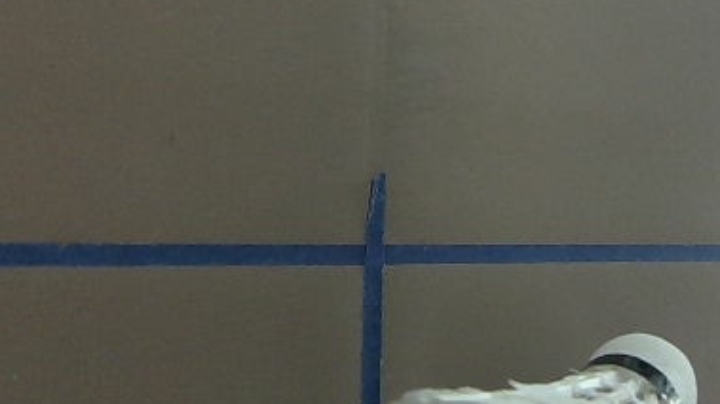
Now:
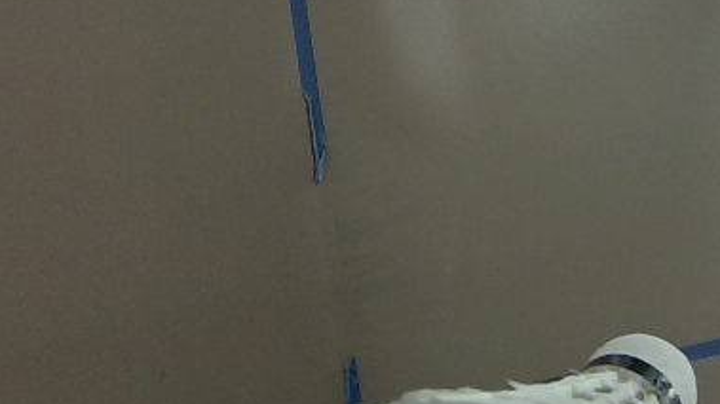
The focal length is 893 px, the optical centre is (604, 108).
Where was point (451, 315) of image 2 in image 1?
[490, 154]
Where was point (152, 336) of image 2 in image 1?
[171, 93]
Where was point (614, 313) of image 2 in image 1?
[649, 195]
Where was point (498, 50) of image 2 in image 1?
out of view
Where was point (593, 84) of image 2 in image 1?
out of view
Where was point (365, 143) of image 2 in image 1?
out of view
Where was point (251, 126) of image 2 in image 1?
out of view
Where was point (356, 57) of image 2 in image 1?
out of view
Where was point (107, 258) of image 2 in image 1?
out of view
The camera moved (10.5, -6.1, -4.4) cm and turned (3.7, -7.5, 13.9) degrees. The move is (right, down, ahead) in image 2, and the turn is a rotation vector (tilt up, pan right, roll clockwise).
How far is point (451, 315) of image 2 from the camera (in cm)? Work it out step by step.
In image 1: (490, 154)
Lens distortion: small
Without the rotation = (490, 154) rotated by (-3.7, 7.5, -13.9) degrees = (627, 223)
Disparity in x = 627 - 451 = 176 px
Pixels from centre = 627 - 604 = 23 px
Depth = (focal length * move right - pixels from centre * move ahead) / disparity = (893 * 10.5 - 23 * (-4.4)) / 176 = (9376.5 - (-101.2)) / 176 = 9477.7 / 176 = 53.9 cm
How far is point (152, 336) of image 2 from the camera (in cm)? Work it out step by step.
In image 1: (171, 93)
Lens distortion: small
Without the rotation = (171, 93) rotated by (-3.7, 7.5, -13.9) degrees = (320, 235)
Disparity in x = 320 - 152 = 168 px
Pixels from centre = 320 - 604 = -284 px
Depth = (focal length * move right - pixels from centre * move ahead) / disparity = (893 * 10.5 - (-284) * (-4.4)) / 168 = (9376.5 - 1249.6) / 168 = 8126.9 / 168 = 48.4 cm
